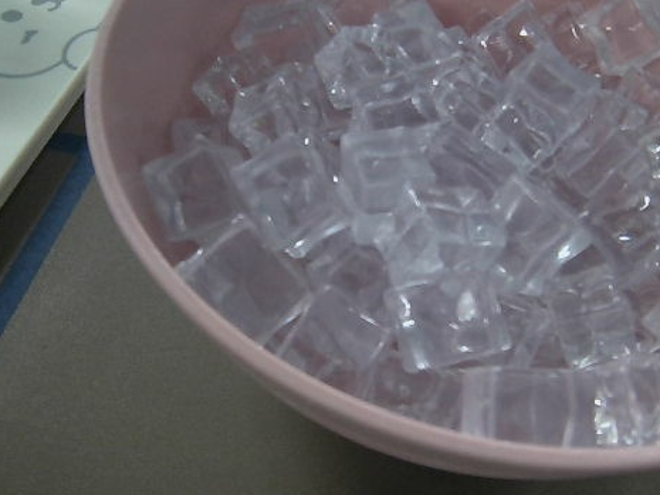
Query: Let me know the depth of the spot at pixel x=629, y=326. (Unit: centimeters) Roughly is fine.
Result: 17cm
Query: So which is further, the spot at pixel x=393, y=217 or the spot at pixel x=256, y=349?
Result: the spot at pixel x=393, y=217
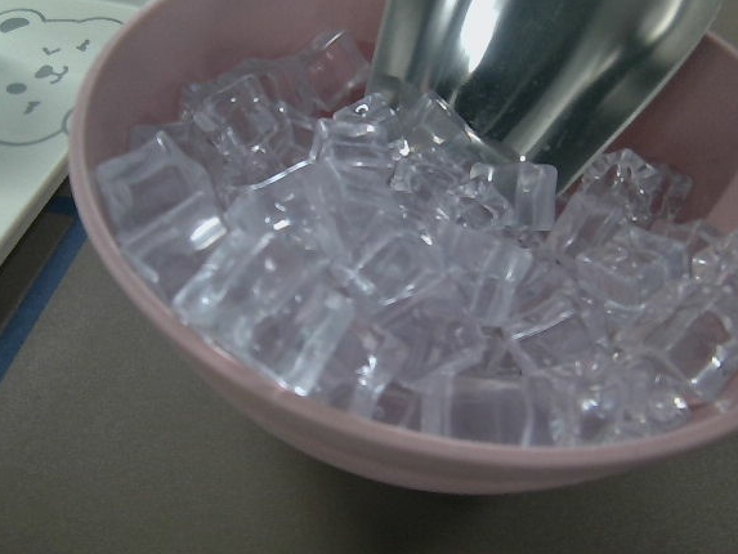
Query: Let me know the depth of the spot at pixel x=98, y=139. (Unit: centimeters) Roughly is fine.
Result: 16cm
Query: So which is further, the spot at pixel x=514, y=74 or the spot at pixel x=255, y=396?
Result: the spot at pixel x=514, y=74
